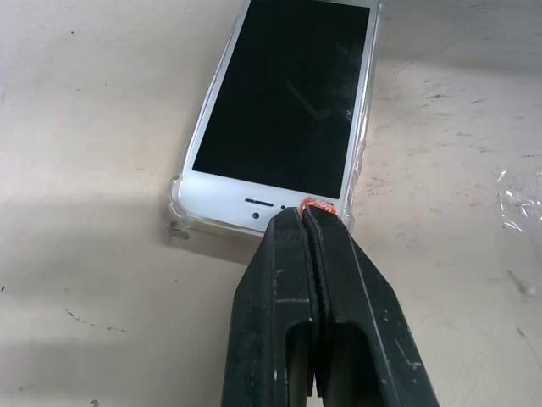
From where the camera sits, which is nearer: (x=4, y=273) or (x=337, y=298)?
(x=337, y=298)

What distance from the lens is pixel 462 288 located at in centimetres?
9.8

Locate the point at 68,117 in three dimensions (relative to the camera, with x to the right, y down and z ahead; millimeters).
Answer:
(-80, -35, 130)

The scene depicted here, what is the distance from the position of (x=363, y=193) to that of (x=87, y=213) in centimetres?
9.4

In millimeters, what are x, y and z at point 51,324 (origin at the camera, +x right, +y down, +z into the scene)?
(-64, 35, 96)

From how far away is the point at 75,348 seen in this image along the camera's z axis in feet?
0.31

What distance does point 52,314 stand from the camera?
0.321 feet

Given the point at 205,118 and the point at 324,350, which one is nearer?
the point at 324,350

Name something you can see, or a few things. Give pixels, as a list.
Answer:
- clear plastic phone case (175, 212)

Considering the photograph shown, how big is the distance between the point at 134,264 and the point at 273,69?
87mm

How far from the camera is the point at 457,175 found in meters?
0.11

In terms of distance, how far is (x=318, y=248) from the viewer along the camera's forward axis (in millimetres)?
72

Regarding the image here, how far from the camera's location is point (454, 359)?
89 mm

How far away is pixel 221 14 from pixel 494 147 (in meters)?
0.13

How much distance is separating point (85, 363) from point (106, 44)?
0.429 ft

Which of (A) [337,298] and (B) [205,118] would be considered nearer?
(A) [337,298]

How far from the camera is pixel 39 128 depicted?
0.418ft

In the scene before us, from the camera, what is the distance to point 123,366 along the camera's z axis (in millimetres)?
91
